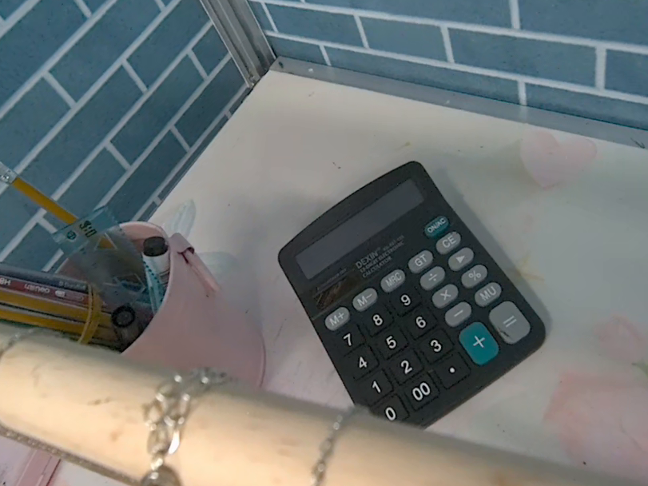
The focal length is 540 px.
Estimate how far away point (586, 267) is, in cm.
33.9
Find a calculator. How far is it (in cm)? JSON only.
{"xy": [426, 324], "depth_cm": 33.4}
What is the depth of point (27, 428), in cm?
9.9
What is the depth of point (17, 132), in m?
0.456
